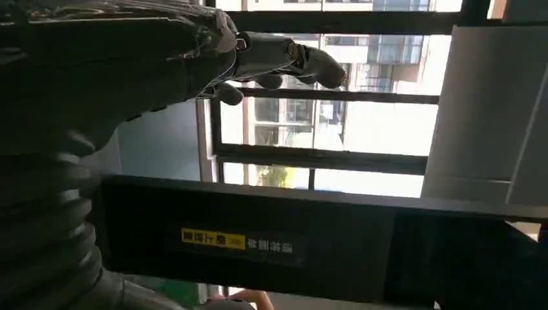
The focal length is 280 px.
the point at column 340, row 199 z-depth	13.3 in
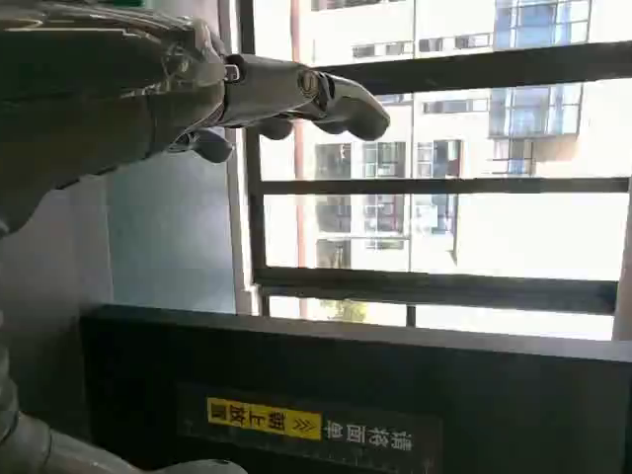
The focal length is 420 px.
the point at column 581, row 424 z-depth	10.2 in
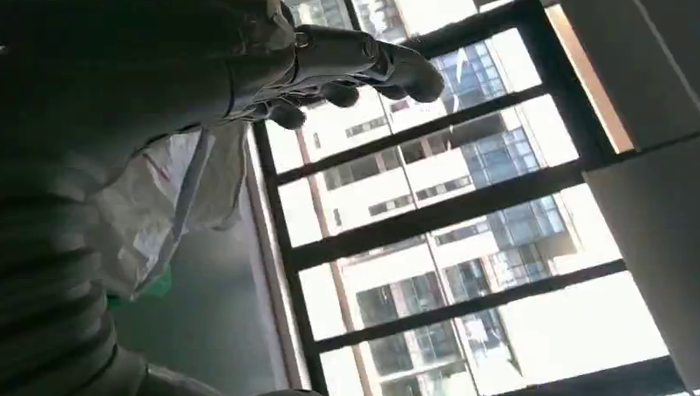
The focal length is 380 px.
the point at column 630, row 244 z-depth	71.0 in
